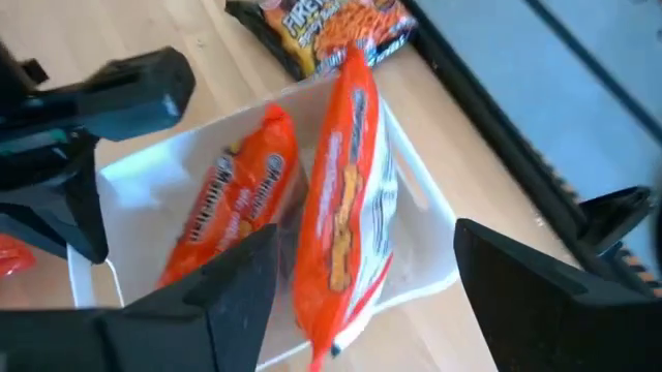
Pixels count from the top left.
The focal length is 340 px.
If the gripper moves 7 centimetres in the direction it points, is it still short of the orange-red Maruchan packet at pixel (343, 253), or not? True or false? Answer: false
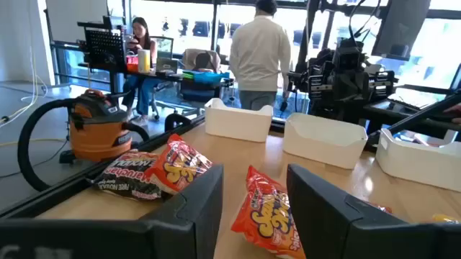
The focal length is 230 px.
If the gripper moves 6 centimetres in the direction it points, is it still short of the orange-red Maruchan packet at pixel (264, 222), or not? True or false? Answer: true
